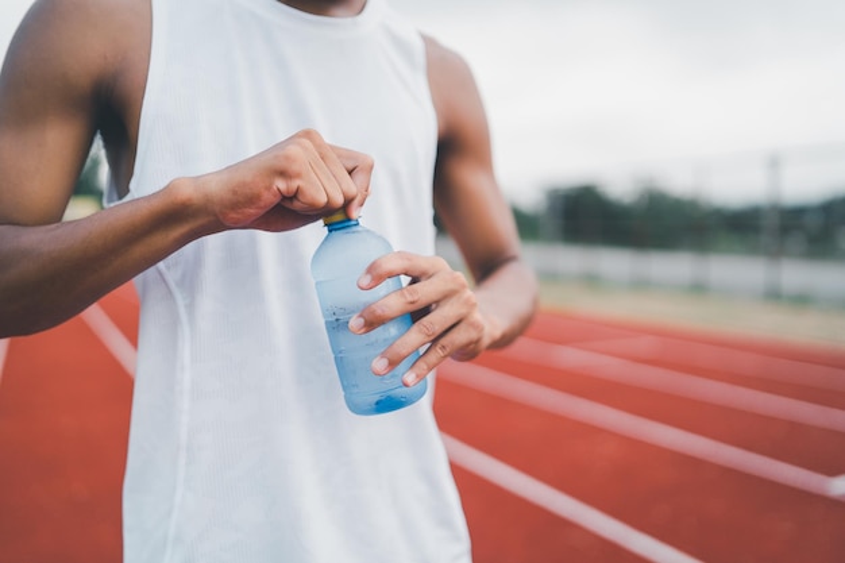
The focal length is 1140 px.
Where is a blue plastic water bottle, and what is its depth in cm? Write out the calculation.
Position in the image: (348, 301)
Endpoints: (335, 215), (384, 412)
Size in the image = sqrt((384 - 335)**2 + (412 - 215)**2) = 203 px
Physical size ~ 16.5 cm
Distance from the camera = focal length * physical size / size in the image = 1140 * 16.5 / 203 = 92.7 cm
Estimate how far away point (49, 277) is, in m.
0.847
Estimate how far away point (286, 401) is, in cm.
90.3
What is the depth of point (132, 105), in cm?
87.1
